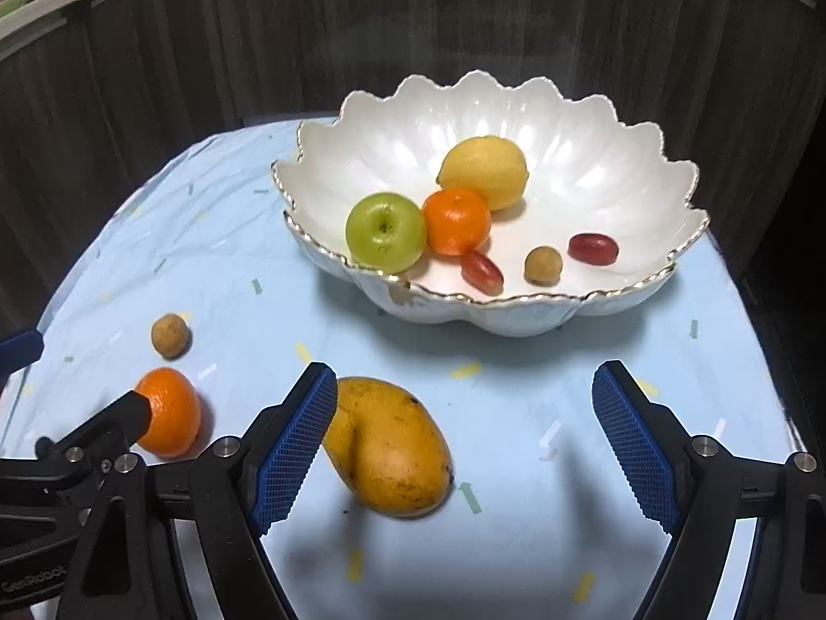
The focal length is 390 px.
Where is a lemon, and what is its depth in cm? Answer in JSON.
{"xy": [483, 170], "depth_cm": 25.2}
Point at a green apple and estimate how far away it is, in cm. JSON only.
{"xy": [386, 229], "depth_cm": 21.3}
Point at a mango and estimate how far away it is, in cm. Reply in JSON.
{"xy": [392, 447], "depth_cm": 13.8}
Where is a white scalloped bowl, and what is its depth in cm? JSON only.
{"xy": [616, 292], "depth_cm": 16.2}
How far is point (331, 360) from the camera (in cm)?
20.2
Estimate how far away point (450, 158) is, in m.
0.263
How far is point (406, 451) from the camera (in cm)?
13.8
